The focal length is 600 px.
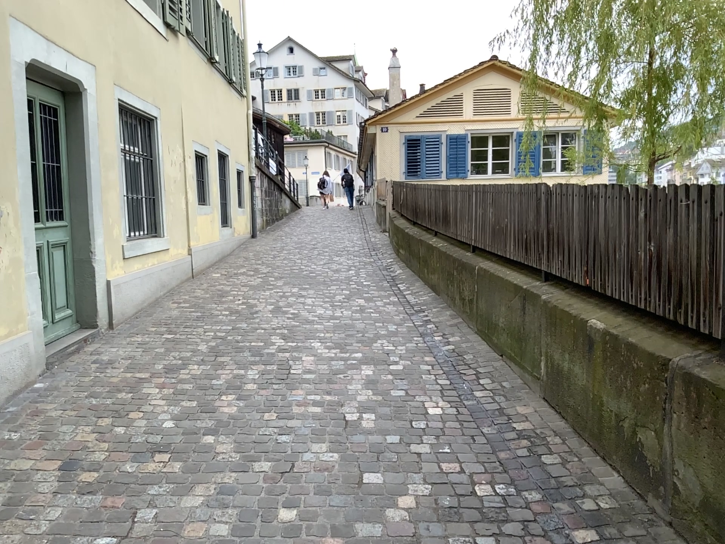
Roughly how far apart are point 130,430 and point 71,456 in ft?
1.20

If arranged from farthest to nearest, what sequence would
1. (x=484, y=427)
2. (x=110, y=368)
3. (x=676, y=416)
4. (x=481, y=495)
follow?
(x=110, y=368)
(x=484, y=427)
(x=481, y=495)
(x=676, y=416)

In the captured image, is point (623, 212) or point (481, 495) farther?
point (623, 212)

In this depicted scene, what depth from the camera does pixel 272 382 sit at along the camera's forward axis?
417 centimetres

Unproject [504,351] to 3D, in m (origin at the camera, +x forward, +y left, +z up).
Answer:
(4.58, -1.12, -0.60)

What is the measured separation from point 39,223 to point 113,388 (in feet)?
4.74

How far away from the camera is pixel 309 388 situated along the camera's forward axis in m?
4.07

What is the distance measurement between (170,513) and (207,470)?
0.38 meters

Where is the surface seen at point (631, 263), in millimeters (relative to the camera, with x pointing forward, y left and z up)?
(2854, -1302, 41)

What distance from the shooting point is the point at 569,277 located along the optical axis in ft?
11.9

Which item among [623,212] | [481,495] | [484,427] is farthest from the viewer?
[484,427]

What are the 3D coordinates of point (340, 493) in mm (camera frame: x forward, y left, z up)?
(2730, 75, -999)

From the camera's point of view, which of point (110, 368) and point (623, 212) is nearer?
point (623, 212)

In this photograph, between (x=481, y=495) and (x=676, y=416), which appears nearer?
(x=676, y=416)

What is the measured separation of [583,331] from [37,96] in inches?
165

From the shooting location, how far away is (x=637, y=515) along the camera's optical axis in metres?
2.53

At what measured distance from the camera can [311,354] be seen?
4.84 metres

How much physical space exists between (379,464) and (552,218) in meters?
1.89

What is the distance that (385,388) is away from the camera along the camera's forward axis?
4.09 m

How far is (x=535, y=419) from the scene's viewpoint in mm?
3516

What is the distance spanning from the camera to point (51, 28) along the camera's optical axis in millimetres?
4809

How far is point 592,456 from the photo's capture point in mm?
3053

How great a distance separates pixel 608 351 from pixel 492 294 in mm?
2001
